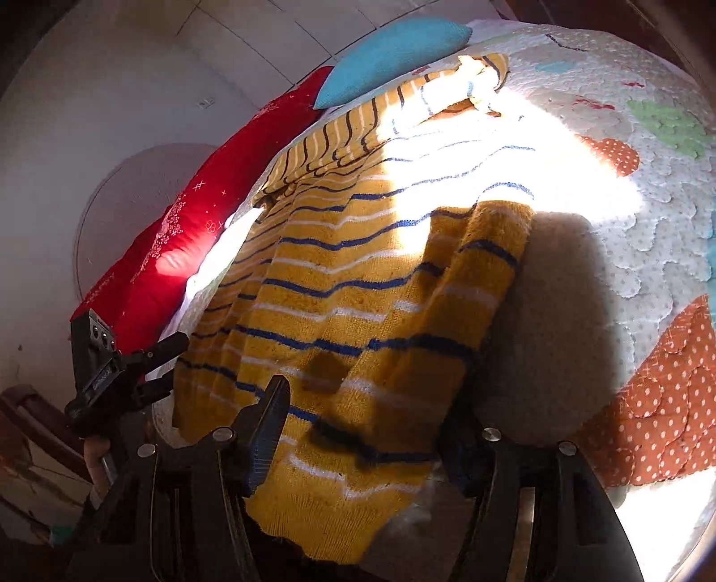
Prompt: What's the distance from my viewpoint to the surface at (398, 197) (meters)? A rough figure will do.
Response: 0.18

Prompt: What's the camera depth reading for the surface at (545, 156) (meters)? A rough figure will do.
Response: 0.12

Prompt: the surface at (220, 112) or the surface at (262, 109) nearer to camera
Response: surface at (262, 109)

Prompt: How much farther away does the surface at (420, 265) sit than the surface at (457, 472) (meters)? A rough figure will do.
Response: 0.06

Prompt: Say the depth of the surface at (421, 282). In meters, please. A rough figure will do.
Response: 0.12

